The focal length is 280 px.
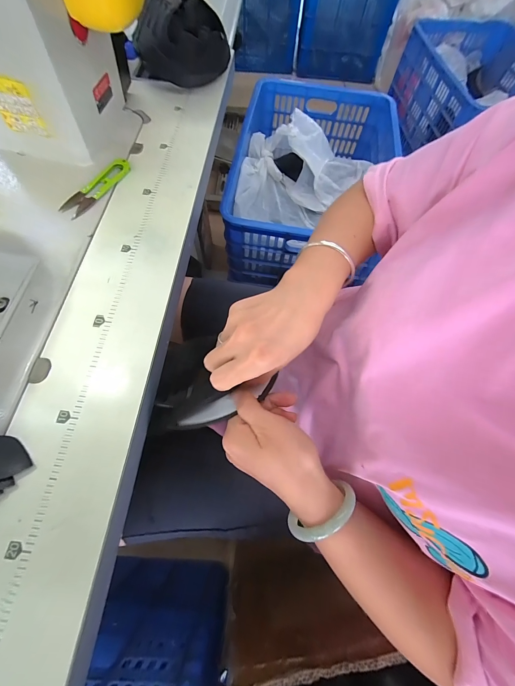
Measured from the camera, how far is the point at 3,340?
275mm

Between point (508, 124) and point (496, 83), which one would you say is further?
point (496, 83)

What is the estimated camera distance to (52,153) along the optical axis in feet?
1.14

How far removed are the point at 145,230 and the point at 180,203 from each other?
66 millimetres

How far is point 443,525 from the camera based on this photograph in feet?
0.60

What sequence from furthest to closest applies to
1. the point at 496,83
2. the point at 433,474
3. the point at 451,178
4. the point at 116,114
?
the point at 496,83
the point at 116,114
the point at 451,178
the point at 433,474

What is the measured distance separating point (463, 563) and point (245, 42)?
2.57 m

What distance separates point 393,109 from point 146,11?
0.67m

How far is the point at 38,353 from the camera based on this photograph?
0.28 meters

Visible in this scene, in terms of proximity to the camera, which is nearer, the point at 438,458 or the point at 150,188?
the point at 438,458

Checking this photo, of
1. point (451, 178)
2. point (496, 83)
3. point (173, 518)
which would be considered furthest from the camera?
point (496, 83)

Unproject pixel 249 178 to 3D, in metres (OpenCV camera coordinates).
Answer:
(-0.019, -0.427, 0.678)

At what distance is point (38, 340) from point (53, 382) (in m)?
0.05

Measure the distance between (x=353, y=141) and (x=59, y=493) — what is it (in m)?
1.15

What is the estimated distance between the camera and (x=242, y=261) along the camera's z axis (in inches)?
27.59

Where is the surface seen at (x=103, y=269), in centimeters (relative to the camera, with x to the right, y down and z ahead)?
(-18.1, -8.9, 31.8)

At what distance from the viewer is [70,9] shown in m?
0.27

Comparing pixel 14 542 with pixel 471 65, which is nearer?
pixel 14 542

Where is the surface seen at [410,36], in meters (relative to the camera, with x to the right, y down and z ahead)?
(0.588, -1.180, 0.977)

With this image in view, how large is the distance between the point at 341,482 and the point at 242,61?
2624 mm

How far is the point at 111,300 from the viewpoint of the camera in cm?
30.5

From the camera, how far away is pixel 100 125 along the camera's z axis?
1.227ft

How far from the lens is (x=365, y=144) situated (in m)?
0.87
